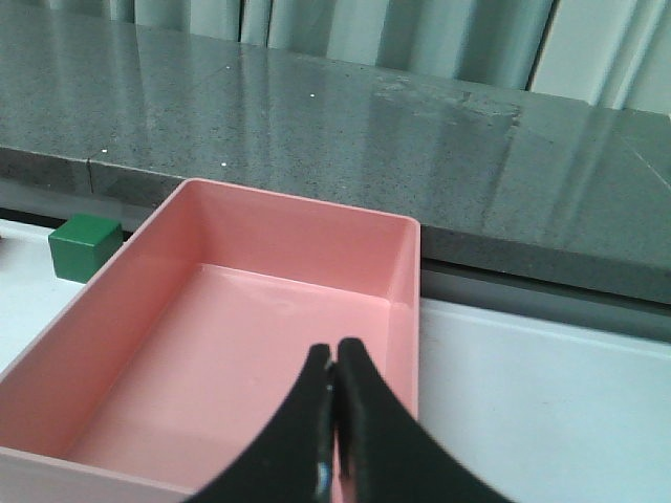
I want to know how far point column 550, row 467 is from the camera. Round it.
16 inches, roughly.
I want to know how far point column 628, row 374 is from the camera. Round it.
20 inches, roughly.
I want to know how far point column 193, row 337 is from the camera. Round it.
18 inches, roughly.
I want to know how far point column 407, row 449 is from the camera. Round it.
3 inches, roughly.
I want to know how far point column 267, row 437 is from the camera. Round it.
3 inches, roughly.
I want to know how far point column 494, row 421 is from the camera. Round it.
17 inches, roughly.
